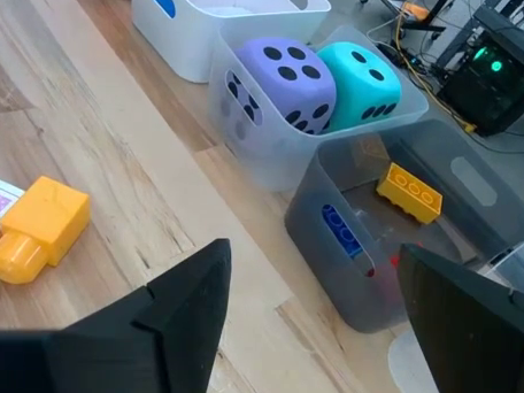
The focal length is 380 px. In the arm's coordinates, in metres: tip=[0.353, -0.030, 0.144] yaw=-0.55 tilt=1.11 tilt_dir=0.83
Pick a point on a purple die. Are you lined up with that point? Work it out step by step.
Purple die: pixel (284, 64)
Going straight down, the gripper lands at: (201, 385)
Gap right in the image ≈ 0.018 m
Gap up in the image ≈ 0.227 m
Image right, in the arm's axes = (cos(yaw), sin(yaw)) = (cos(-0.55), sin(-0.55)) = (0.853, -0.523)
Image up, in the arm's axes = (-sin(yaw), cos(yaw)) = (0.523, 0.853)
Move = gap right · image right + gap up · image up = 0.018 · (0.853, -0.523) + 0.227 · (0.523, 0.853) = (0.134, 0.184) m
New position = tip + move = (0.353, -0.030) + (0.134, 0.184) = (0.487, 0.154) m
Distance to move = √(0.134² + 0.184²) = 0.228 m
Lined up (within 0.02 m)? 0.228 ≥ 0.02, so no
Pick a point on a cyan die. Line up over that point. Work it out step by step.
Cyan die: pixel (365, 79)
Going straight down, the gripper lands at: (201, 385)
Gap right in the image ≈ 0.100 m
Gap up in the image ≈ 0.250 m
Image right, in the arm's axes = (cos(yaw), sin(yaw)) = (cos(-0.55), sin(-0.55)) = (0.853, -0.523)
Image up, in the arm's axes = (-sin(yaw), cos(yaw)) = (0.523, 0.853)
Move = gap right · image right + gap up · image up = 0.100 · (0.853, -0.523) + 0.250 · (0.523, 0.853) = (0.216, 0.161) m
New position = tip + move = (0.353, -0.030) + (0.216, 0.161) = (0.569, 0.131) m
Distance to move = √(0.216² + 0.161²) = 0.269 m
Lined up before moving (within 0.02 m)? 0.269 ≥ 0.02, so no
